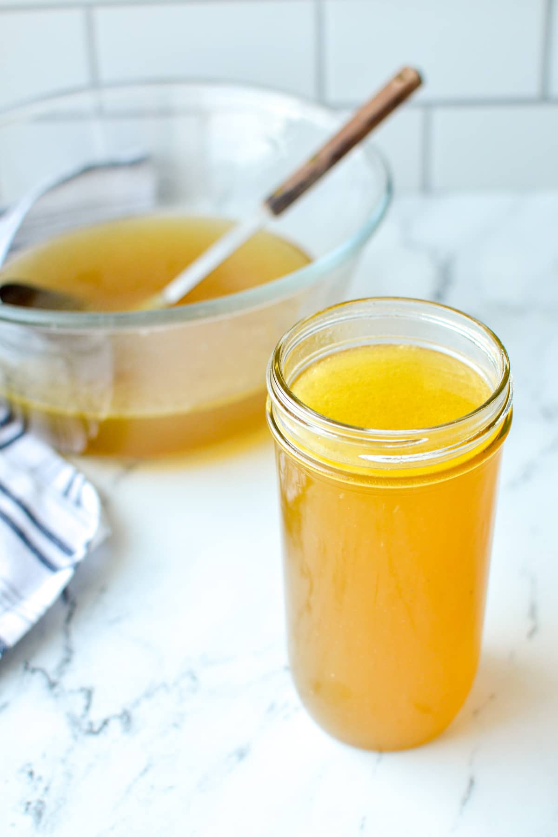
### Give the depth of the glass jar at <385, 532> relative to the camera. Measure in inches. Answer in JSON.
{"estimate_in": 20}

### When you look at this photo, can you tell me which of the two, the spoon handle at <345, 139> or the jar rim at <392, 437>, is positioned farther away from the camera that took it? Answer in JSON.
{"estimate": "spoon handle"}

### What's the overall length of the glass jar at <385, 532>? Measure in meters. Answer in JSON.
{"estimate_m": 0.17}

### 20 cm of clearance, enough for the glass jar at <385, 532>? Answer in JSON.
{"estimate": true}

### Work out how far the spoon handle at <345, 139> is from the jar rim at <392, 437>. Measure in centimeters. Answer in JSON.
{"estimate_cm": 25}

